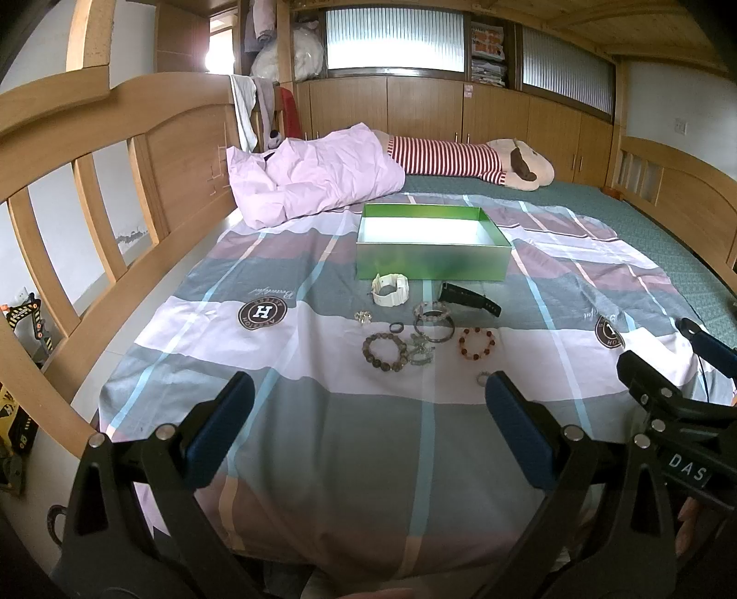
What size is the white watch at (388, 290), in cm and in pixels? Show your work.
Actual size ≈ 6.0 cm
Opposite edges: (371, 290), (408, 290)
Size in pixels = 408 - 371 = 37 px
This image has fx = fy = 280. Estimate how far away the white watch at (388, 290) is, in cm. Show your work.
Distance from the camera = focal length * actual size / size in pixels = 280 * 6.0 / 37 = 45.4 cm
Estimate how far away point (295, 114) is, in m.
1.130
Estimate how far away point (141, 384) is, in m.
0.293
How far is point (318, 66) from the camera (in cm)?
105.3
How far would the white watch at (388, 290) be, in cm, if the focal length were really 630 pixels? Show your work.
Distance from the camera = focal length * actual size / size in pixels = 630 * 6.0 / 37 = 102.2 cm
